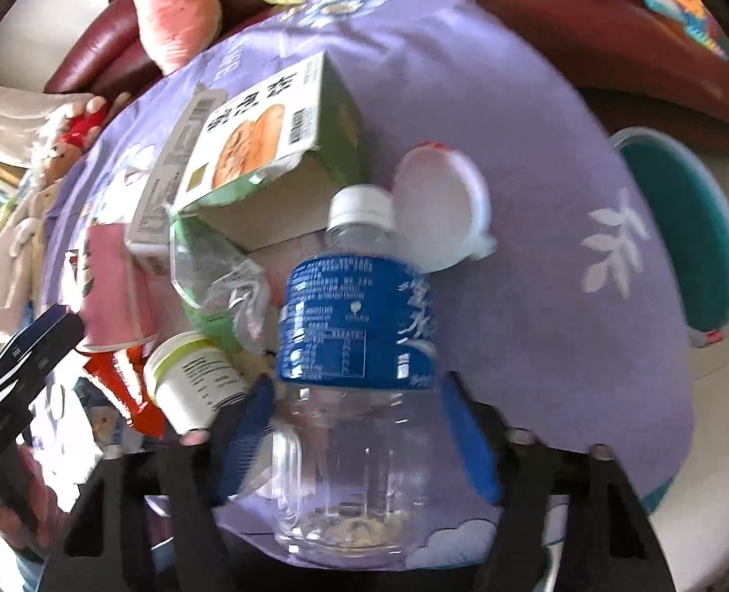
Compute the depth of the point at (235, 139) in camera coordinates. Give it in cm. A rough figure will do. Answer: about 12cm
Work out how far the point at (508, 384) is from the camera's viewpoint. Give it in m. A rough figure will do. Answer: about 0.12m
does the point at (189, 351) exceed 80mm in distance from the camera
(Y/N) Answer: Y
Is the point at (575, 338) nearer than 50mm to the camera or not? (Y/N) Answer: N
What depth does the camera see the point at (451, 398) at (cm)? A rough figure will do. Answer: about 10cm
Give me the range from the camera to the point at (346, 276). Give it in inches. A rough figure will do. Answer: about 4in
